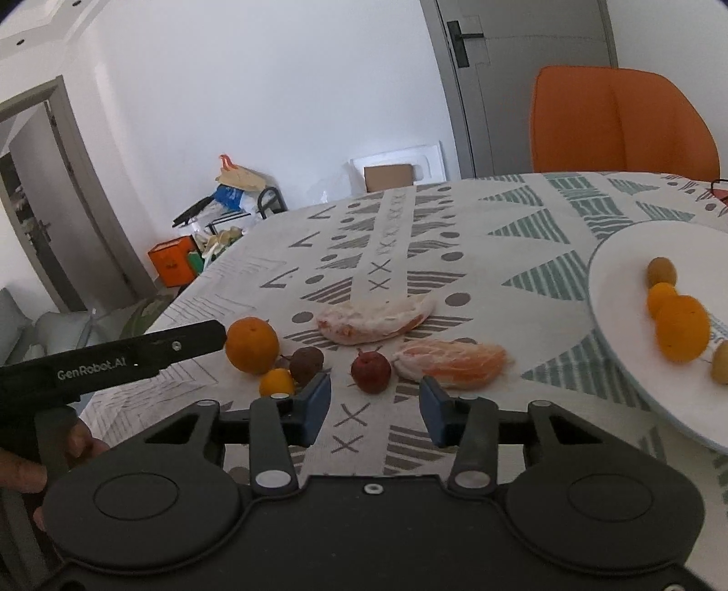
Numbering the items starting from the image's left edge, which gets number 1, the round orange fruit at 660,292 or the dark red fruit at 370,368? the dark red fruit
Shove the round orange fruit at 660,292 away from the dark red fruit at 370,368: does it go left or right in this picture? right
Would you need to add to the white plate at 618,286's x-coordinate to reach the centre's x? no
